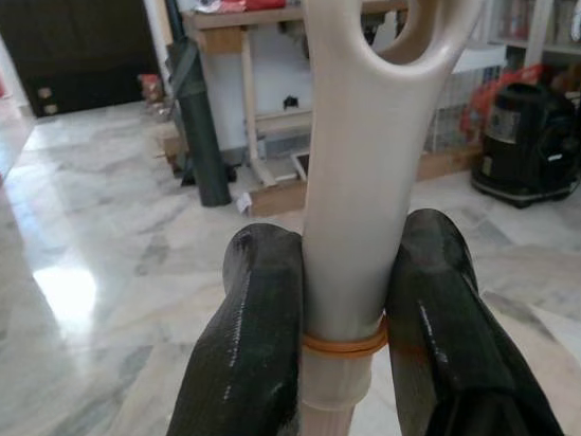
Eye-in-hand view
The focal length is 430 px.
Give me the range from the camera to the cream broom handle near (357, 163). Answer in cm. Digits only.
7.2
Could you estimate how far point (326, 352) is from the camera? Answer in cm. Digits only.
9.3
Range to point (158, 387)? Answer in cm. Digits only.
103.7
From the camera, how far is point (557, 340)? Answer in cm. Digits only.
103.9
Estimate depth: point (359, 396). Answer in cm. Digits only.
11.2
Compute the depth of point (368, 275) in camera coordinates. Answer in cm. Digits only.
8.3
Camera distance of point (89, 393)? Answer in cm. Digits only.
104.9
Tell me the distance between the camera and point (456, 24). Answer in cm. Digits only.
6.7
